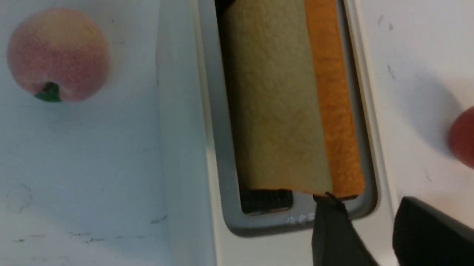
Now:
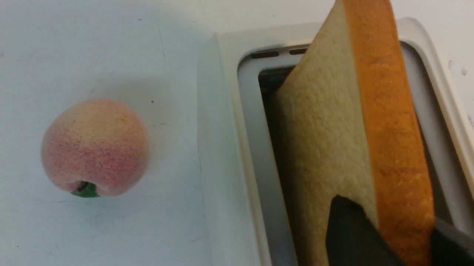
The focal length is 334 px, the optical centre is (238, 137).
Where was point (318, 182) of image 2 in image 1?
[252, 76]
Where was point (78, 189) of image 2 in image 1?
[44, 90]
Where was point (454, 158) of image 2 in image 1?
[350, 72]
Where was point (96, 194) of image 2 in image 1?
[58, 98]
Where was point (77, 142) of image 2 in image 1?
[46, 43]
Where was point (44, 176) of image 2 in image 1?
[6, 78]
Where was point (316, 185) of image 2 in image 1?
[250, 78]
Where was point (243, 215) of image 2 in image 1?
[194, 97]
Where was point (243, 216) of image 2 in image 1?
[195, 97]
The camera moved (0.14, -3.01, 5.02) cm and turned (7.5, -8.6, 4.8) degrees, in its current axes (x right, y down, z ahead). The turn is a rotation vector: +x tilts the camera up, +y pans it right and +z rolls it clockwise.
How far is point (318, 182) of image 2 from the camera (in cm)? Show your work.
In image 1: (252, 76)
Lens distortion: small
Corrected for the turn = (252, 76) rotated by (-7.5, 8.6, -4.8) degrees = (299, 117)
Shift in y = 117 - 182 = -65 px
Pixels from centre = 117 - 137 = -20 px
Depth = (focal length * move down - pixels from centre * move ahead) / shift = (334 * (-3.01) - (-20) * 5.02) / (-65) = (-1005.34 - (-100.4)) / (-65) = -904.94 / (-65) = 13.9 cm
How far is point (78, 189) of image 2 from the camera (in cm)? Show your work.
In image 1: (44, 90)
Lens distortion: small
Corrected for the turn = (44, 90) rotated by (-7.5, 8.6, -4.8) degrees = (106, 149)
Shift in y = 149 - 189 = -40 px
Pixels from centre = 149 - 137 = 12 px
Depth = (focal length * move down - pixels from centre * move ahead) / shift = (334 * (-3.01) - 12 * 5.02) / (-40) = (-1005.34 - 60.24) / (-40) = -1065.58 / (-40) = 26.6 cm
